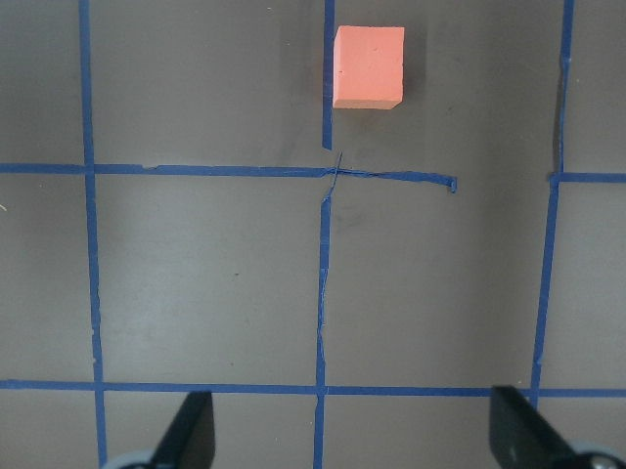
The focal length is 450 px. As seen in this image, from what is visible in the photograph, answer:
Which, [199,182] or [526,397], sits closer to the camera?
[199,182]

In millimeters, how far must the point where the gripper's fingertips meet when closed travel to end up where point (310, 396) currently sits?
365

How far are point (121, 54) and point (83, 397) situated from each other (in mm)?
371

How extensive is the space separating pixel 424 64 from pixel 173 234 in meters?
0.308

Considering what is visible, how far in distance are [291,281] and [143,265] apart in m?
0.159

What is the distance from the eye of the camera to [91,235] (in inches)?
18.78

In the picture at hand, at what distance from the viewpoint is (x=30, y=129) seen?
461 mm

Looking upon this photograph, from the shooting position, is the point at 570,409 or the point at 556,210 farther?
the point at 570,409

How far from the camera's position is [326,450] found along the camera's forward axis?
51.4 centimetres

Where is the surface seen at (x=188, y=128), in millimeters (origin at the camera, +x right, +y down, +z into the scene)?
(-128, -110, 461)

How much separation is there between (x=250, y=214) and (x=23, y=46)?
0.279m

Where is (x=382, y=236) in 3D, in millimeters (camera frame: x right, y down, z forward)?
(72, 1, 478)

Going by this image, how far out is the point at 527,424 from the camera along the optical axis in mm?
120

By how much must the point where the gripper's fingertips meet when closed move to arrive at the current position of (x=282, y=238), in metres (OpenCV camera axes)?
(-0.046, -0.055, 0.318)

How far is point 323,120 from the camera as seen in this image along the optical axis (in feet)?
1.511

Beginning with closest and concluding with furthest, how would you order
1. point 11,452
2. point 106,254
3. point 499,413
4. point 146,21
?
point 499,413, point 146,21, point 106,254, point 11,452

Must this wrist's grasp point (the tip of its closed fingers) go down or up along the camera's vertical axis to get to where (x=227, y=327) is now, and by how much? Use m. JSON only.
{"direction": "down", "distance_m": 0.042}

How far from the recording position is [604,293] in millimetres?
487

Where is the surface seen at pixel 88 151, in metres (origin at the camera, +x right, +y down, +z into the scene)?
(-0.231, -0.087, 0.464)

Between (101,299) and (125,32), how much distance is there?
0.276 metres

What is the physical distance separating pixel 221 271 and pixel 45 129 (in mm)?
229

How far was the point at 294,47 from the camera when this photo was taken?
0.450 meters

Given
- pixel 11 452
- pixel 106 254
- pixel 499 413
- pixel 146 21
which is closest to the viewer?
pixel 499 413

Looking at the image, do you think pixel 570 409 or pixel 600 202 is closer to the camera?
pixel 600 202

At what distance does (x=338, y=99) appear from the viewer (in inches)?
16.03

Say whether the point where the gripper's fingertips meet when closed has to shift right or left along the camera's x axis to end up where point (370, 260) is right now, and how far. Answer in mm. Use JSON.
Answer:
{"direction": "right", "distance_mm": 47}

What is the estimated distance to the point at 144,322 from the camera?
0.492 metres
